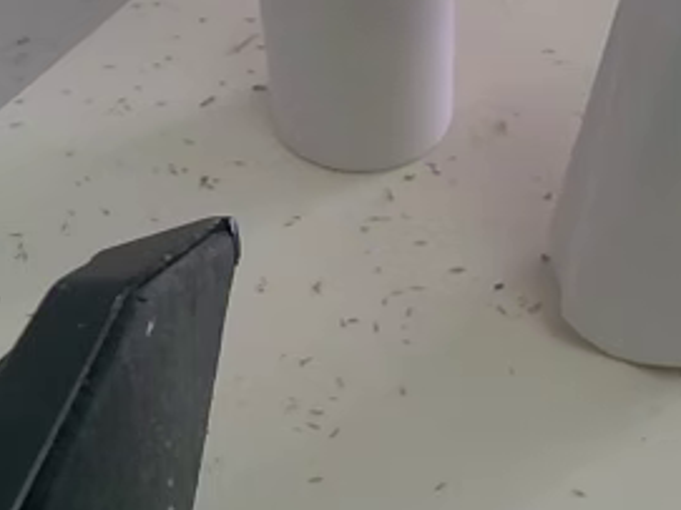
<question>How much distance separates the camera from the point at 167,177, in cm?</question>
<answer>It's 40.7 centimetres away.</answer>
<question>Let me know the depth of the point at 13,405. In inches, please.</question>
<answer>The camera is 2.8 inches from the point at 13,405.</answer>
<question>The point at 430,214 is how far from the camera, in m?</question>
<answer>About 0.381 metres from the camera.</answer>
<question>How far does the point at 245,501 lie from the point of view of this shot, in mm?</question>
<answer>301 millimetres or so.</answer>
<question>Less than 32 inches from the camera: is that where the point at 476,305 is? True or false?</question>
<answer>true</answer>
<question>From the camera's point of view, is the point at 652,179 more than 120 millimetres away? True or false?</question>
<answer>true</answer>
